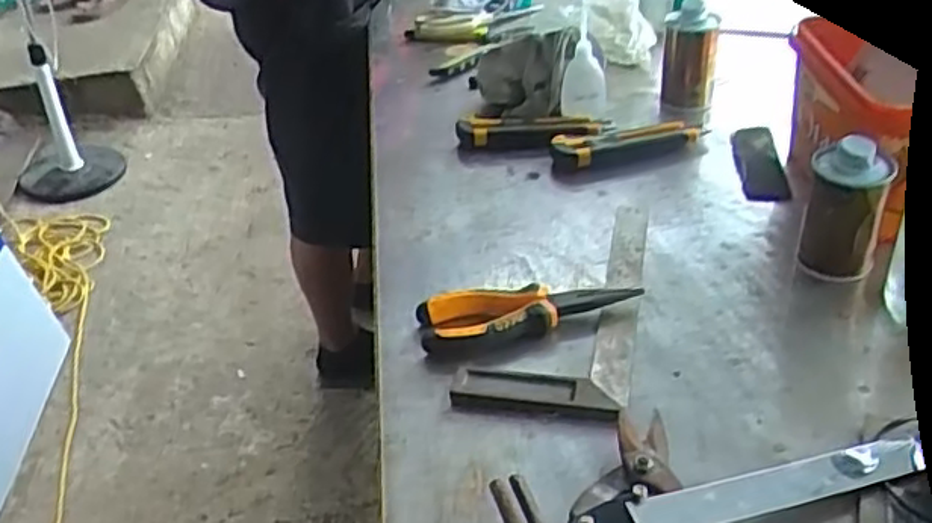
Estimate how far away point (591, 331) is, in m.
0.65
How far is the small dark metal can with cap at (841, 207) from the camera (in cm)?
63.7
